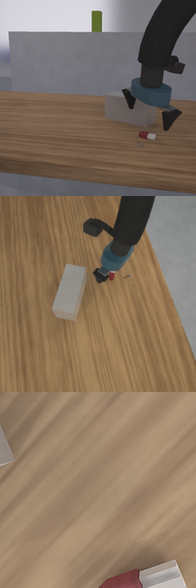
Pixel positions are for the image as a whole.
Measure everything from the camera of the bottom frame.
(1) What depth would a depth sensor at the camera report for point (148, 551)?
Solution: 14.2 cm
(2) Can you tell if point (179, 450) is more than 23 cm away from the camera?
Solution: no
(3) Looking at this photo, what's the depth of point (83, 579)?
Solution: 14.8 cm
(4) I'd like the distance from the camera to point (87, 434).
Solution: 13.7 cm
